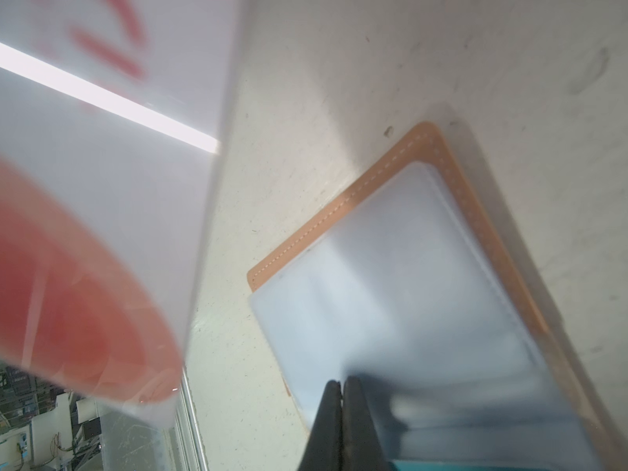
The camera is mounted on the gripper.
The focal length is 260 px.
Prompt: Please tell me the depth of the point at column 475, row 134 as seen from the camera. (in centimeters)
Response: Approx. 7.0 cm

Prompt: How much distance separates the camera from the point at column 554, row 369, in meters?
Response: Approx. 0.061 m

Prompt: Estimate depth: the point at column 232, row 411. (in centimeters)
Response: Approx. 16.3 cm

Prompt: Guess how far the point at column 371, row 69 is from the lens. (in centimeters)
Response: Approx. 8.9 cm

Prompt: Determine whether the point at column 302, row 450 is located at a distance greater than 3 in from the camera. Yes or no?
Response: Yes

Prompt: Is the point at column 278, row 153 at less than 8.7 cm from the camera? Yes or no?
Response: No

